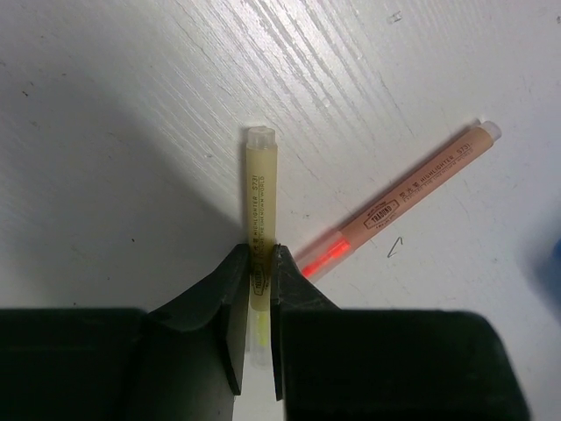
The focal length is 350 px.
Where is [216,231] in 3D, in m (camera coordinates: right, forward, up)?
(-0.023, 0.142, -0.007)

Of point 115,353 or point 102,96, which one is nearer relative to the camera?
point 115,353

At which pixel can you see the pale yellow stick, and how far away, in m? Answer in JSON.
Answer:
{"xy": [261, 184], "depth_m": 0.131}

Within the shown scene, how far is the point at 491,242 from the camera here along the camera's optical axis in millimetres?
191

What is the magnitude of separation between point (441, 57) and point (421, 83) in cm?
1.2

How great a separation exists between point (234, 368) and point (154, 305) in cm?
7.2

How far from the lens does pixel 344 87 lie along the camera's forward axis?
128mm

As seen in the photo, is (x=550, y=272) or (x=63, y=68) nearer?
(x=63, y=68)

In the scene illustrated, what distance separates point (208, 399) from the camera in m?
0.069

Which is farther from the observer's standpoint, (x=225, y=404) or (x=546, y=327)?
(x=546, y=327)

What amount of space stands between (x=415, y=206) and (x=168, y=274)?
118mm

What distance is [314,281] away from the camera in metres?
0.169

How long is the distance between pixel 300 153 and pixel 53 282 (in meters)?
0.109

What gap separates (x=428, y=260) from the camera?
0.184 m

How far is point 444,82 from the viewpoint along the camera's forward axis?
137mm

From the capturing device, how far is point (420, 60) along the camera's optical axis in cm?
13.1

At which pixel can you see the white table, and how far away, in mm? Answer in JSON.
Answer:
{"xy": [106, 105], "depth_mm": 110}

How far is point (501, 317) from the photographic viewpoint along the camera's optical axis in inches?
9.04

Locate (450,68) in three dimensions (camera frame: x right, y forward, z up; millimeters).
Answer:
(70, 135, 58)
